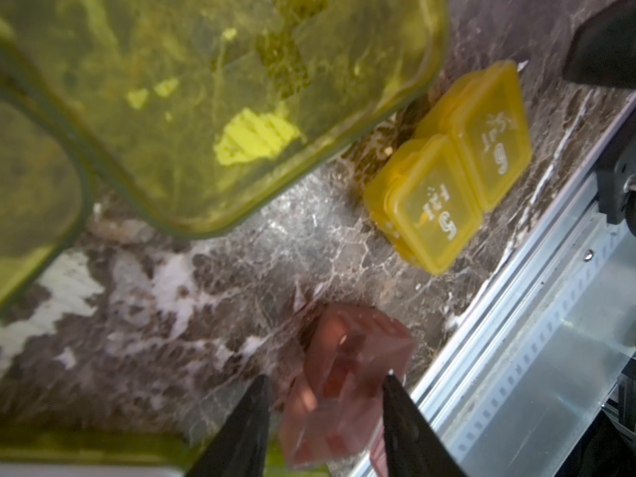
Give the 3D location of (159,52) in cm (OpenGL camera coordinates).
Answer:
(-3.6, 3.9, -6.1)

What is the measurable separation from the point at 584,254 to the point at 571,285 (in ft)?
0.090

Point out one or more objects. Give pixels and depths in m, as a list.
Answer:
- small brown box (349, 364): 0.093 m

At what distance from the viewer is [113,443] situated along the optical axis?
0.082 m

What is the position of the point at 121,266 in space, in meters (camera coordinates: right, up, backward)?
(-0.052, -0.007, -0.072)

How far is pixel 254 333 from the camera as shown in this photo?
9.7 centimetres

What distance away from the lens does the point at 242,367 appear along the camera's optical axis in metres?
0.100

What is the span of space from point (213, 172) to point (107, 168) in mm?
23

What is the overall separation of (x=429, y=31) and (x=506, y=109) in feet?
0.116

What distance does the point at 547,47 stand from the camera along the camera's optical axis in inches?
4.72

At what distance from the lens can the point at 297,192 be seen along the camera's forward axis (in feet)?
0.287

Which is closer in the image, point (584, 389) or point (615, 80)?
point (615, 80)

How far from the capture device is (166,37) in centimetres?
6.1

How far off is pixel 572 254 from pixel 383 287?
7.26 inches

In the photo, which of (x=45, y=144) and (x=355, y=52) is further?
(x=355, y=52)

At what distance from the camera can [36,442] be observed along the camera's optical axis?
0.072m

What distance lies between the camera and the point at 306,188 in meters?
0.089

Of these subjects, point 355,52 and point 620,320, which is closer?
point 355,52
